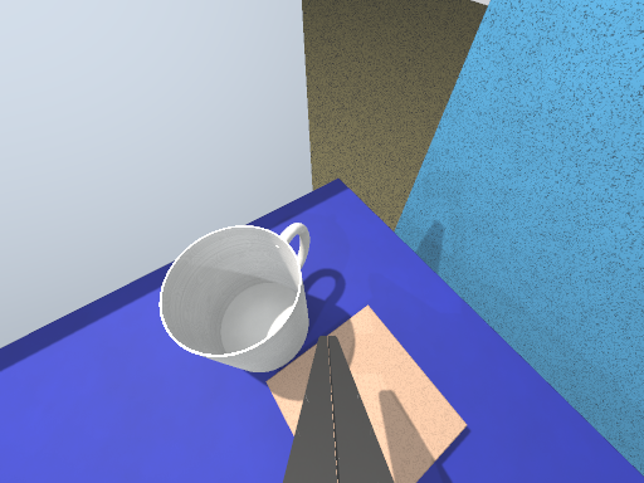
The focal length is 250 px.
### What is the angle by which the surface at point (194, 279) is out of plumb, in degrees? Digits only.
0

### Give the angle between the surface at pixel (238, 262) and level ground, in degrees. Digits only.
90

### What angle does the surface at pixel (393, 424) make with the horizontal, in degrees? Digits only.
0

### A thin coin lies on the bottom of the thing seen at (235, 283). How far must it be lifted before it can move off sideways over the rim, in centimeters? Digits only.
10.7

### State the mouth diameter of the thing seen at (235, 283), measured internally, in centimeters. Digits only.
9.0

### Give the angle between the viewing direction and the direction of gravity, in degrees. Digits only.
32

